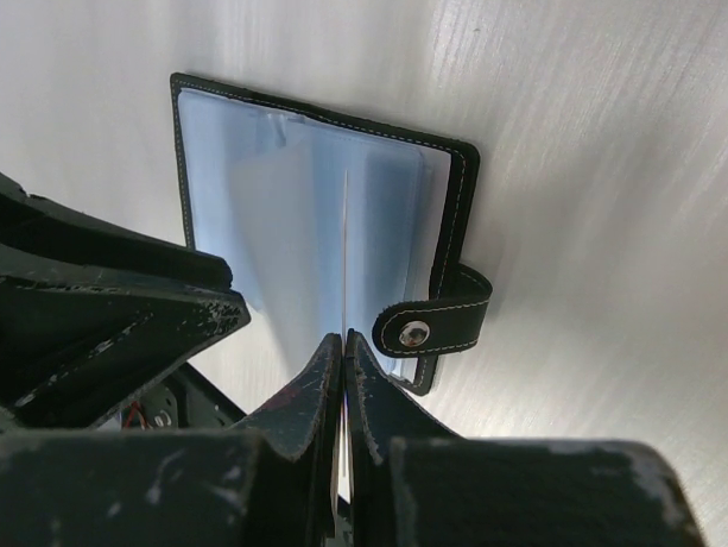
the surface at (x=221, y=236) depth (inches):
9.1
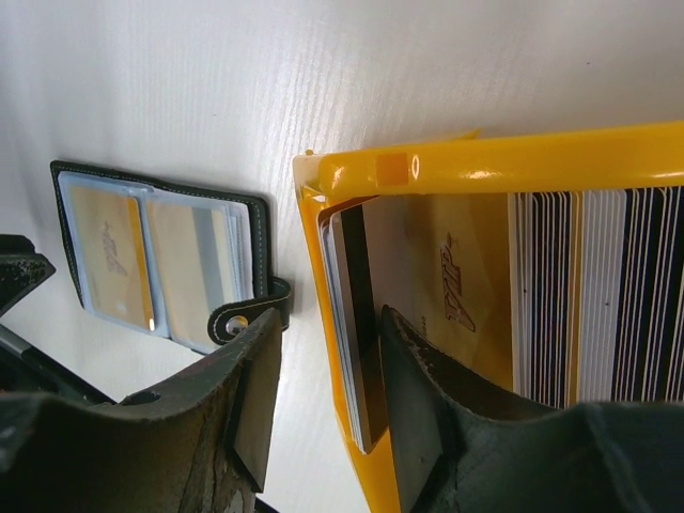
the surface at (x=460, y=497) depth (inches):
2.4
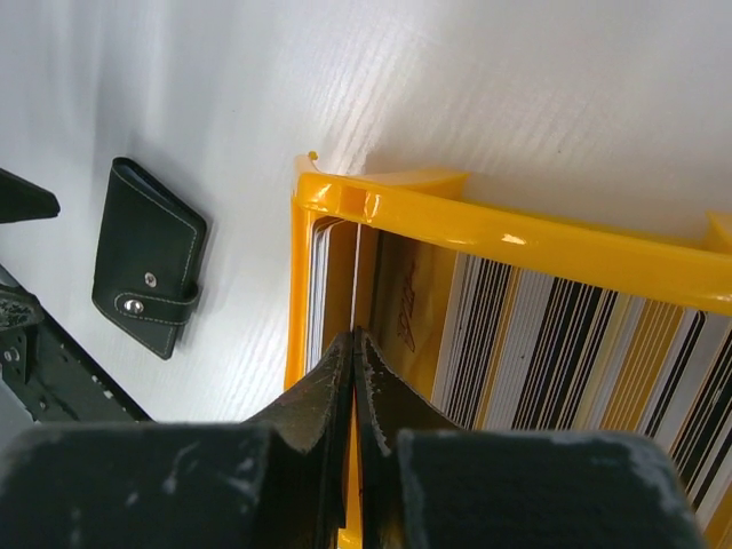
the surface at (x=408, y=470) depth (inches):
1.3
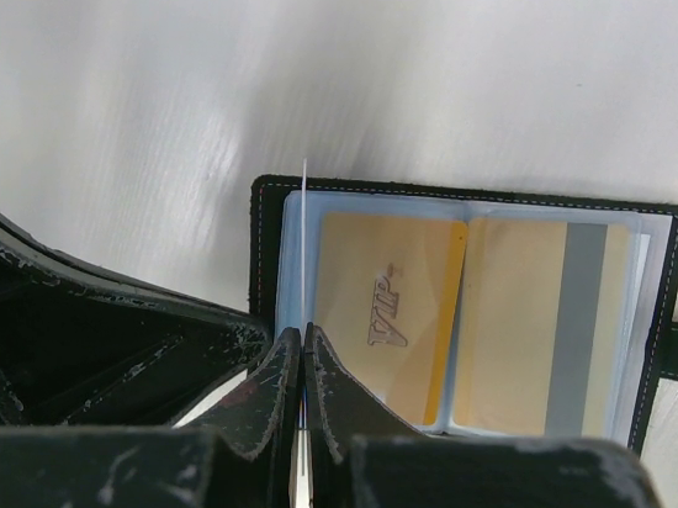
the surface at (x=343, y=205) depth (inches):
7.1
